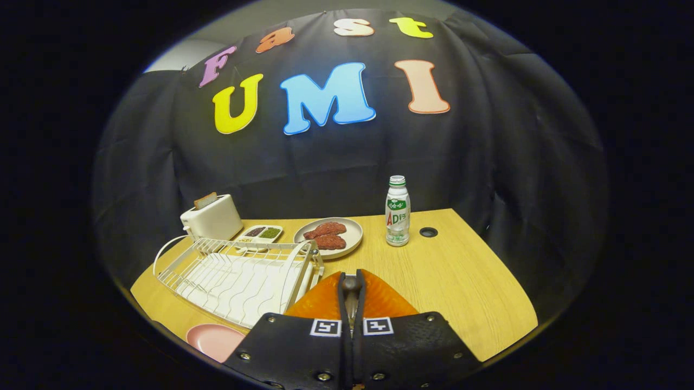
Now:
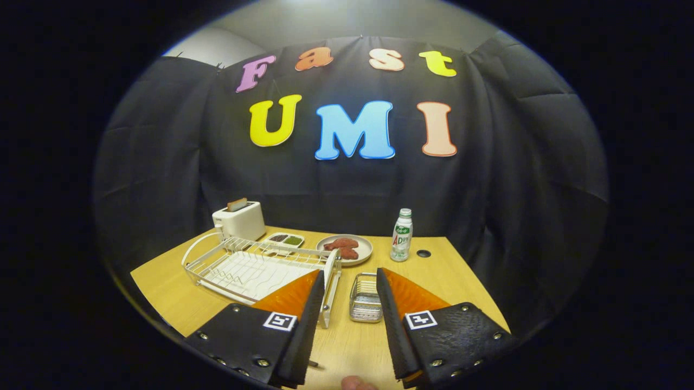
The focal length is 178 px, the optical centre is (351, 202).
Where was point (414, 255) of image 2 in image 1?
[416, 235]
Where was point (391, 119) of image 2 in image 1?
[366, 79]
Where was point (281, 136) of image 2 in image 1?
[245, 119]
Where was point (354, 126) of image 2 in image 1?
[323, 92]
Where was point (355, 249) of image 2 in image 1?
[342, 235]
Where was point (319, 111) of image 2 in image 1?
[283, 85]
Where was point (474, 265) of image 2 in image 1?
[489, 240]
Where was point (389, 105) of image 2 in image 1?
[361, 65]
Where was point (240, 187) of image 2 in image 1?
[212, 181]
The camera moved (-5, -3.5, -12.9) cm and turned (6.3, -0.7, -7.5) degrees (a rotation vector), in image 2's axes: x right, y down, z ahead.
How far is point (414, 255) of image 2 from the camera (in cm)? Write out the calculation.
In image 1: (416, 235)
Lens distortion: too large to triangulate
Estimated depth ≈ 57.1 cm
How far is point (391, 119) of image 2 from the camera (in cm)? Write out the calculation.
In image 1: (366, 79)
Lens distortion: too large to triangulate
Estimated depth ≈ 67.7 cm
